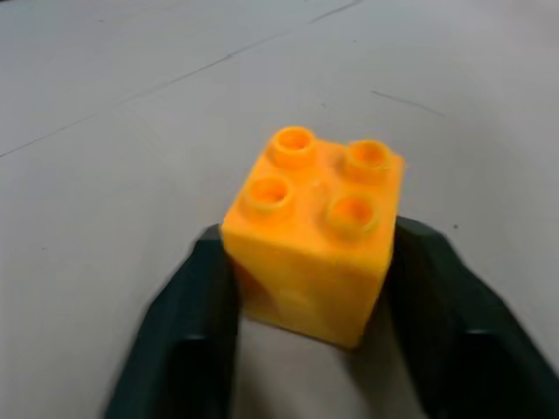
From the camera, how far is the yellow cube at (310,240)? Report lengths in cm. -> Roughly 7.0 centimetres.
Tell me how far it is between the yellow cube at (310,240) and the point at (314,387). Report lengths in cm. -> Best guess: 3.4 centimetres.
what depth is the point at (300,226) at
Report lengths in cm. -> The camera is 7.2 centimetres from the point at (300,226).
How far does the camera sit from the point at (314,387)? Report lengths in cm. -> It's roughly 7.5 centimetres from the lens.
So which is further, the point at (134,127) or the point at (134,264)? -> The more distant is the point at (134,127).
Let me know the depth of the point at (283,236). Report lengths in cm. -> The point at (283,236) sits about 7.0 centimetres away.
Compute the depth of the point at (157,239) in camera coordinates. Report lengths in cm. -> I'd estimate 10.2 centimetres.
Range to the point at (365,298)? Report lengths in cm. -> Looks like 7.3 centimetres.
